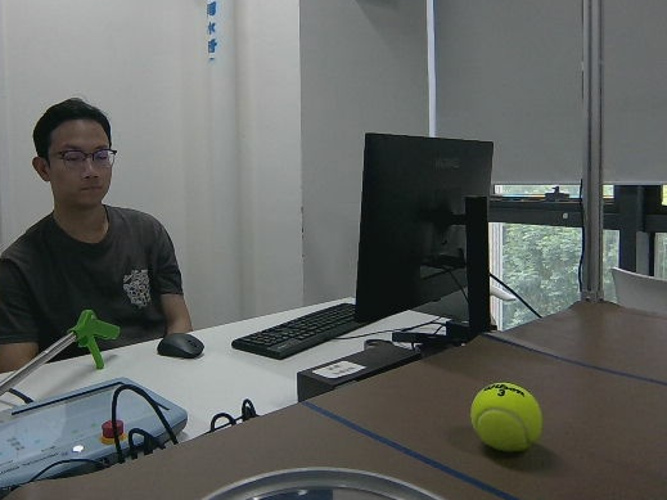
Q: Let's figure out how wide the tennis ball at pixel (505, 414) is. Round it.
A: Around 7 centimetres, I'd say.
